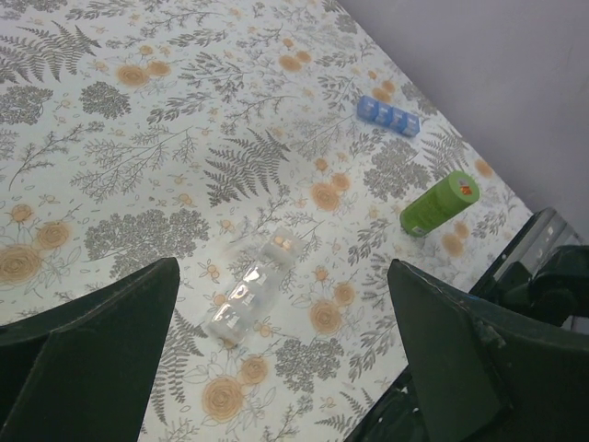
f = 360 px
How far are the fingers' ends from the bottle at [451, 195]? It's 37.7 cm.
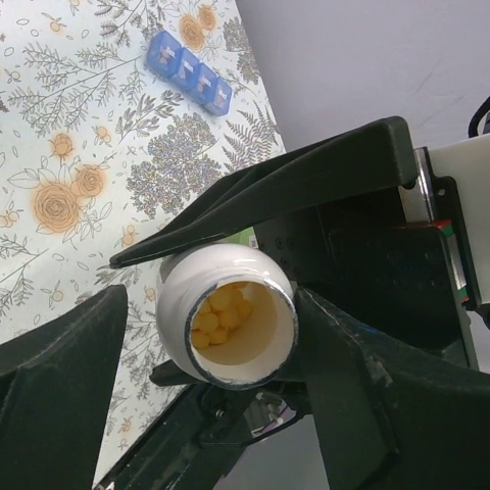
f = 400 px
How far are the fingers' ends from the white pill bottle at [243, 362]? It's 3.3 cm.
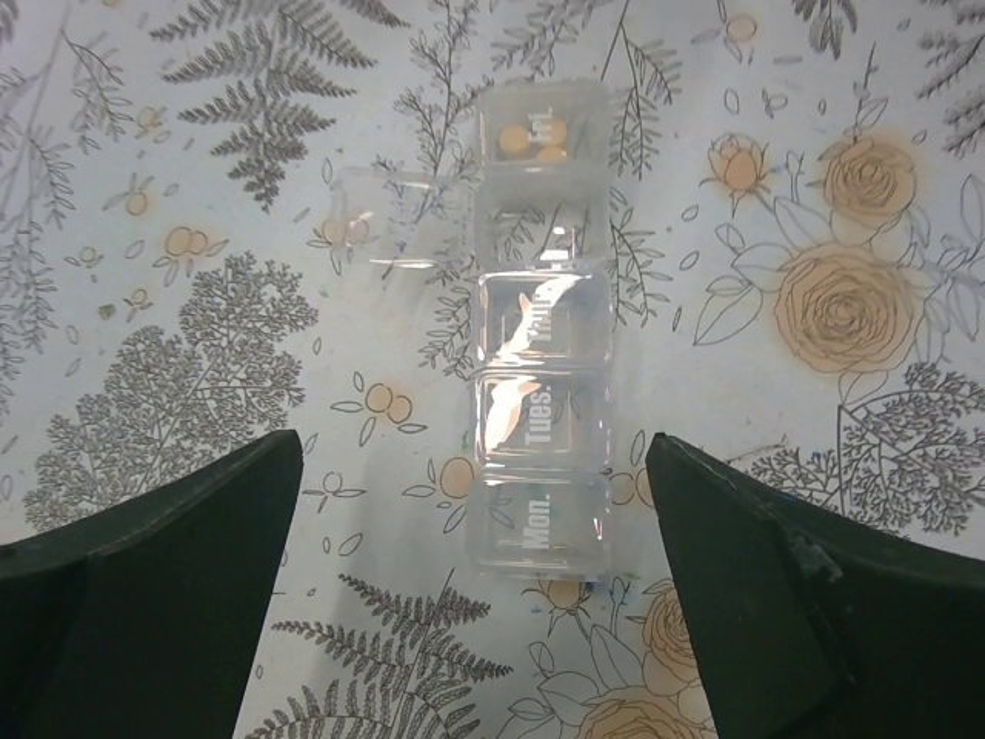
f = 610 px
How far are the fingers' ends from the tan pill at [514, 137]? It's 11.1 cm.
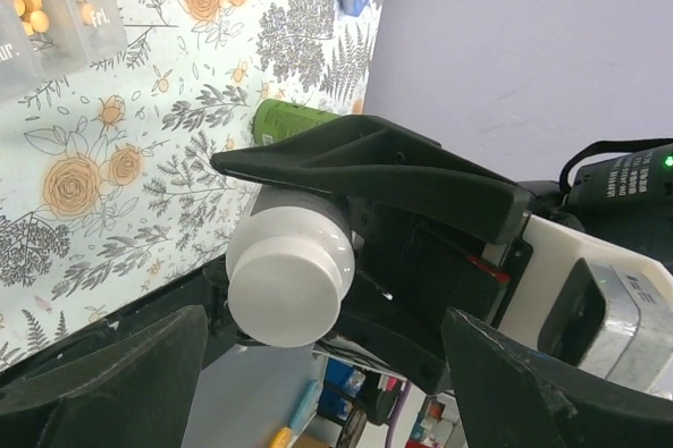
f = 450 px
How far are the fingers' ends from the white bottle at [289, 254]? It's 2.4 cm.
